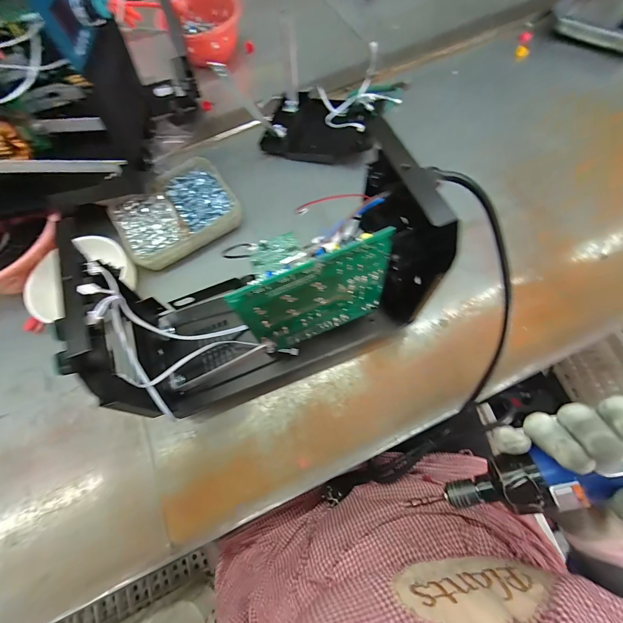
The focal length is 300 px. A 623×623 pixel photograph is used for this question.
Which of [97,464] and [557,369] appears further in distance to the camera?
[557,369]

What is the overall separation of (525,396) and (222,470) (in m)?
1.02

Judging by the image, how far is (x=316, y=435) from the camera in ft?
1.23

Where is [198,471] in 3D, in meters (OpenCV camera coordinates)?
(-0.139, 0.197, 0.375)

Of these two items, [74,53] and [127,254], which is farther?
[127,254]

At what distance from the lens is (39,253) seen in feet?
1.50

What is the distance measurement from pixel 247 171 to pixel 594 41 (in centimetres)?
67.7

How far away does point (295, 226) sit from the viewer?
515 mm

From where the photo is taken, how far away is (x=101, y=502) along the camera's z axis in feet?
1.19

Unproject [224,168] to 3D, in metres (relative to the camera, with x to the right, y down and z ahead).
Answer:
(-0.162, -0.265, 0.566)

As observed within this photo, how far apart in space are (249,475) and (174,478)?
9.2cm

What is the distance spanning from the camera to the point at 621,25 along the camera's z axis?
0.59 meters

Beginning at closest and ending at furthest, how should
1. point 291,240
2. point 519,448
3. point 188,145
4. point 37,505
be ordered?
point 519,448, point 291,240, point 37,505, point 188,145

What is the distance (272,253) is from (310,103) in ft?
1.46

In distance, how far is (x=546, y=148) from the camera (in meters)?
0.47

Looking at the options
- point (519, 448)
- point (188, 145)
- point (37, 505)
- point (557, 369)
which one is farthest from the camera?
point (557, 369)

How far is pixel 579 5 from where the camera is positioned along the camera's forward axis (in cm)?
61.9

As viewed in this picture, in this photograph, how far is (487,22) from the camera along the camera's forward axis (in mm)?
651

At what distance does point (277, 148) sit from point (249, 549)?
656 mm

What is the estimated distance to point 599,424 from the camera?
0.19 meters

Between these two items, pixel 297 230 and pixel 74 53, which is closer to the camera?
pixel 74 53

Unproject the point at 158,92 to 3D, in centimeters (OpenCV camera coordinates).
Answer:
(-24.6, -35.2, 49.0)

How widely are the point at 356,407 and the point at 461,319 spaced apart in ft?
0.62
